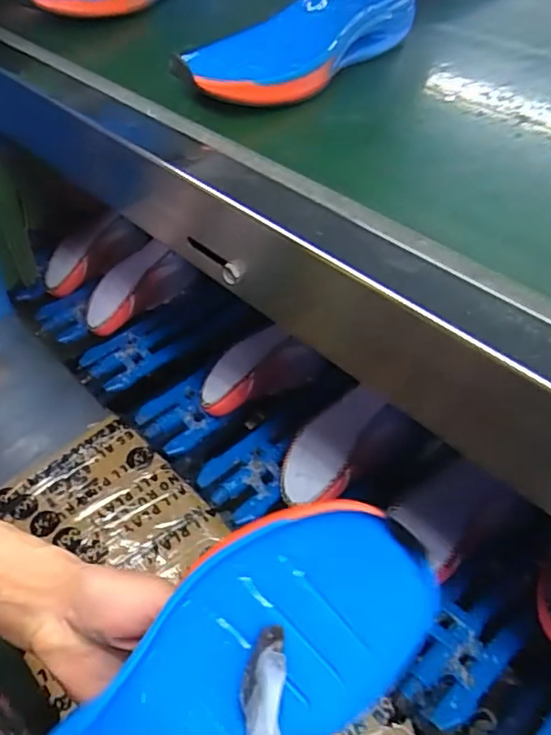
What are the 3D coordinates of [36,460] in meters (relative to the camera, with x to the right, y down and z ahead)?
(-0.301, 0.118, 0.678)

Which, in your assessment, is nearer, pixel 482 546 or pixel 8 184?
pixel 482 546

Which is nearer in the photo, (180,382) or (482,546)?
(482,546)

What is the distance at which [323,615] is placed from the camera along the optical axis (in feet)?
0.89

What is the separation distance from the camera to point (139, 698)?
259 mm

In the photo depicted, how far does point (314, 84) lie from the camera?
461mm

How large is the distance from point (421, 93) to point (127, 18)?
0.36 m

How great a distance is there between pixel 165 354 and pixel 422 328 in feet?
1.89

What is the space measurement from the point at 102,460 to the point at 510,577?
1.506ft

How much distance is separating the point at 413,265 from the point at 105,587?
24.3cm

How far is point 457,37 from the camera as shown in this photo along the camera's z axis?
0.55m

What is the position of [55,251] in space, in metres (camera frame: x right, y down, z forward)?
(-0.379, -0.196, 0.948)

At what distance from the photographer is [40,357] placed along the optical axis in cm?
81.4

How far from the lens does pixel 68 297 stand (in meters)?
0.91

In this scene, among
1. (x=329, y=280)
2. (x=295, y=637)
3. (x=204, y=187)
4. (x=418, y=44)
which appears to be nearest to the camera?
(x=295, y=637)

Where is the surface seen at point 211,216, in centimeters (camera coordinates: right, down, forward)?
(-4.7, -10.4, 40.2)

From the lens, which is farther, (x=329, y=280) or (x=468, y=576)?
(x=468, y=576)

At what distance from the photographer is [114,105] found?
1.546 feet

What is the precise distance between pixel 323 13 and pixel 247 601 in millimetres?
491

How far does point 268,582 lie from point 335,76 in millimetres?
416

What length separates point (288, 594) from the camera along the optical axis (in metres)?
0.28

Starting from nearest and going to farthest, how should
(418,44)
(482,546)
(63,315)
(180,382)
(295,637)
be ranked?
(295,637) < (418,44) < (482,546) < (180,382) < (63,315)

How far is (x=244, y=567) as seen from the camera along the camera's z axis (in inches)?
10.92
